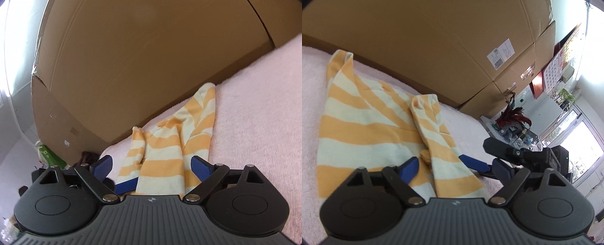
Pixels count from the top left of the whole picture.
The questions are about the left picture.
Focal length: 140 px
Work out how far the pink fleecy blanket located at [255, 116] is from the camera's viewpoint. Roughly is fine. approximately 14 centimeters
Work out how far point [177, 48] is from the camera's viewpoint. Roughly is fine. approximately 25 centimeters
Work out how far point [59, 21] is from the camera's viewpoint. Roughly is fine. approximately 24 centimeters
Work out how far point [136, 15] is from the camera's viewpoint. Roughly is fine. approximately 21 centimeters
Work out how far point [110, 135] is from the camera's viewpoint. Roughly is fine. approximately 52 centimeters
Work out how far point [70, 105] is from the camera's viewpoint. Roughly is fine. approximately 46 centimeters
